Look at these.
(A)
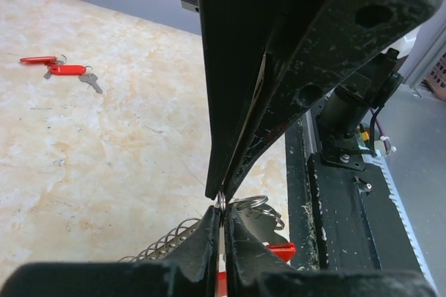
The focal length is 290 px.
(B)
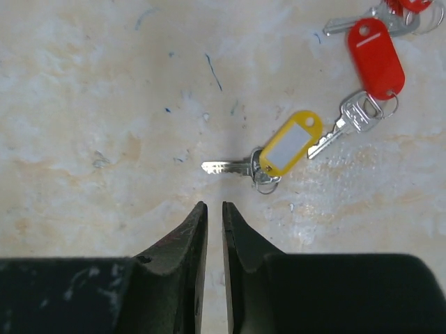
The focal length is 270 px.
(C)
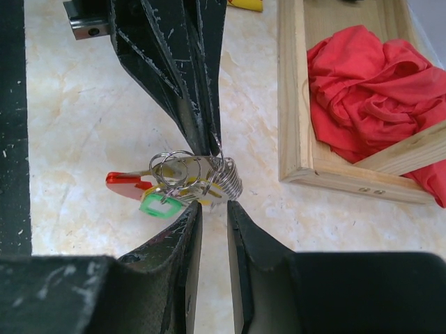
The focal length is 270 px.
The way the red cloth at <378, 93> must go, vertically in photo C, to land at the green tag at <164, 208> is down.
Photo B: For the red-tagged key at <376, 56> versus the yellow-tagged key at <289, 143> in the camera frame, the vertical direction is up.
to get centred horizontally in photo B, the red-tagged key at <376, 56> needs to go left.
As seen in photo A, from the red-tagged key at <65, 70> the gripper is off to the right.
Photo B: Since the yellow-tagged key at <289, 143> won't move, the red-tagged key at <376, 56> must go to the left in the image to meet it.
